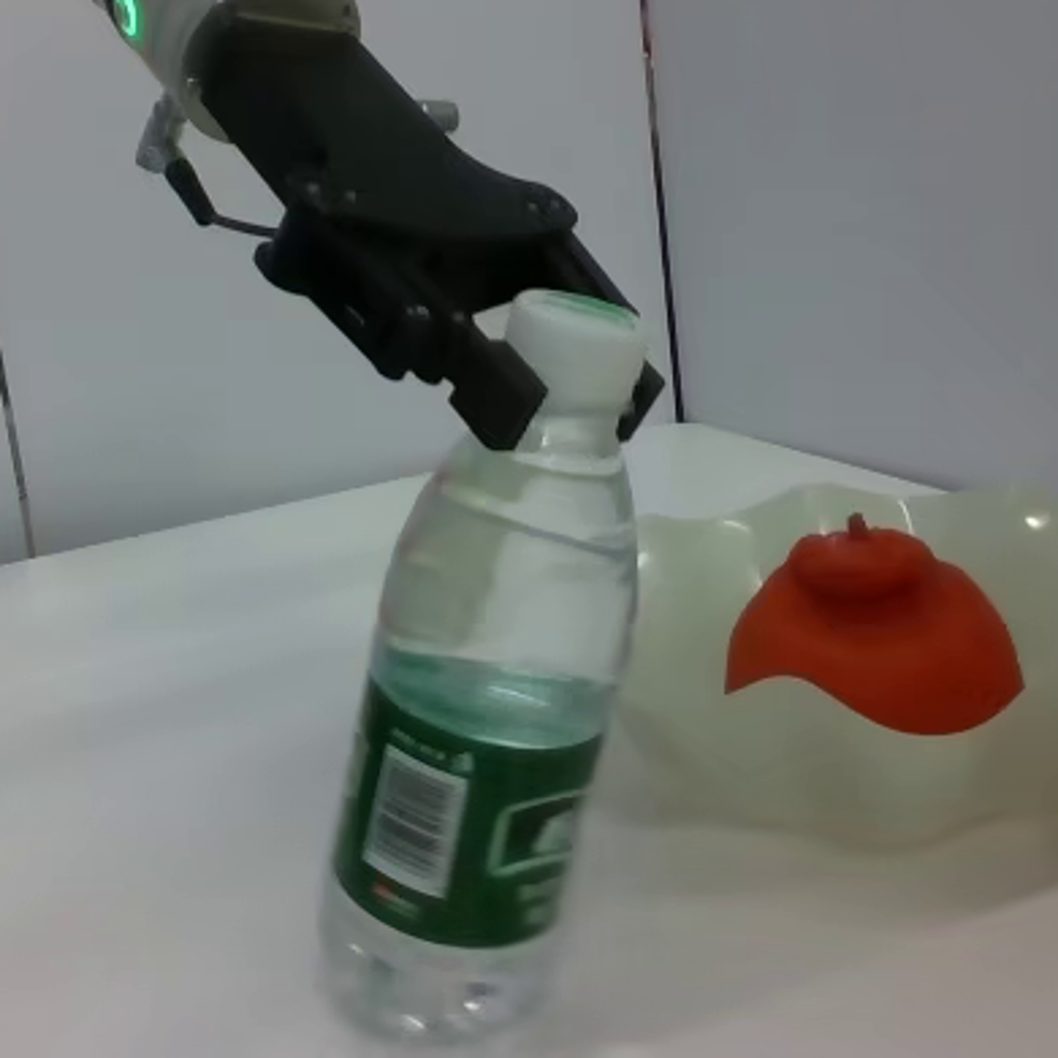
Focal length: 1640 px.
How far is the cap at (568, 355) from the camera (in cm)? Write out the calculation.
Real span: about 3.3 cm
Edge pixels: (505, 330), (636, 383)
Span in the image = sqrt((636 - 505)^2 + (383 - 330)^2) = 141 px
Distance = focal length * real span / span in the image = 1640 * 3.3 / 141 = 38.4 cm
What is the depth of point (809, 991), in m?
0.41
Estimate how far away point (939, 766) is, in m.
0.44
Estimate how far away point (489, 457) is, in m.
0.38
